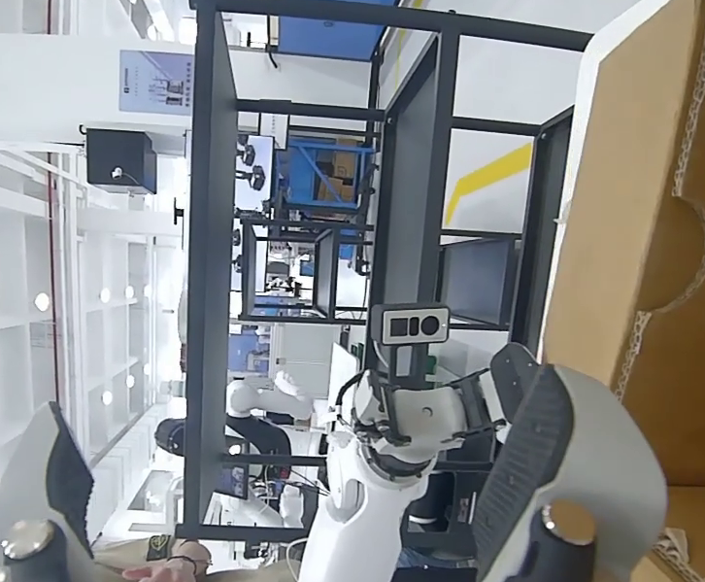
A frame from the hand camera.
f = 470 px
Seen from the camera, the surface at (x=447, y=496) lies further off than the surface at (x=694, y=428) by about 46 in.
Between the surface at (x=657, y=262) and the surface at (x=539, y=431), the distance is 6 in.
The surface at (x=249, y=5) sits 25 in from the camera.
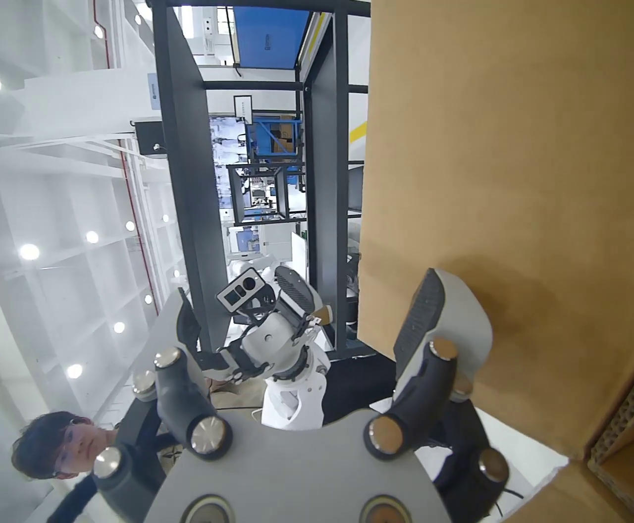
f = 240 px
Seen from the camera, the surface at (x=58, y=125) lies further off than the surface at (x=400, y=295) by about 95 in.
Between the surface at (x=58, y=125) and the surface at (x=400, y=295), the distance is 167 in.
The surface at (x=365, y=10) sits 16 in from the camera.
